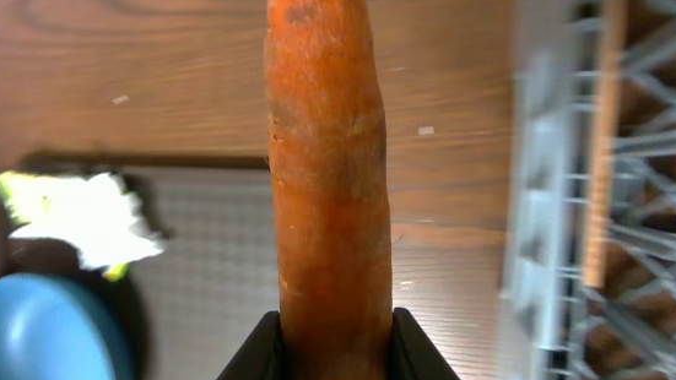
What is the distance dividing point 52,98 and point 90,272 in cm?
18.6

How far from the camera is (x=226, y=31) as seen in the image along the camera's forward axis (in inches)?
13.70

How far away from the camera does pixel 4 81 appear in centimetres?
41.9

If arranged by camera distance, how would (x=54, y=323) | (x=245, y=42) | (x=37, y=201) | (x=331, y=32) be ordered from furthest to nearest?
(x=54, y=323) → (x=37, y=201) → (x=245, y=42) → (x=331, y=32)

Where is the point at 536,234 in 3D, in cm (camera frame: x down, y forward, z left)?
(2.6, 23.7, -11.7)

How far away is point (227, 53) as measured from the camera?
1.143ft

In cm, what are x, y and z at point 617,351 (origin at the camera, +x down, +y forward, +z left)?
(11.0, 27.4, -19.1)

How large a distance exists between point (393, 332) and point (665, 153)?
263 mm

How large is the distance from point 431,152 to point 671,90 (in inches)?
5.98

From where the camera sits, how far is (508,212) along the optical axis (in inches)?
11.61

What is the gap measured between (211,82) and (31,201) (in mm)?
218

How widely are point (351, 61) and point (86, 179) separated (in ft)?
1.195

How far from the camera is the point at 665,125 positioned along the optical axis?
0.846 feet

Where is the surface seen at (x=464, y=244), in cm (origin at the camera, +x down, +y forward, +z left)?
(4.1, 30.4, -9.5)

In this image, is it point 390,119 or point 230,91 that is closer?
point 390,119

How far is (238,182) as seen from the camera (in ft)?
1.134

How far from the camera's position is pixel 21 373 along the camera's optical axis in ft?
1.346

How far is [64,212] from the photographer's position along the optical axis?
366mm

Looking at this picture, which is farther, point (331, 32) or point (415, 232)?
point (415, 232)

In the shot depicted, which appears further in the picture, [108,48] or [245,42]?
[108,48]

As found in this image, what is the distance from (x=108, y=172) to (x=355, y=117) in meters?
0.376

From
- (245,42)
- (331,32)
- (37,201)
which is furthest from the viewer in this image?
(37,201)

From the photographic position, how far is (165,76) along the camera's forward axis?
0.366 m
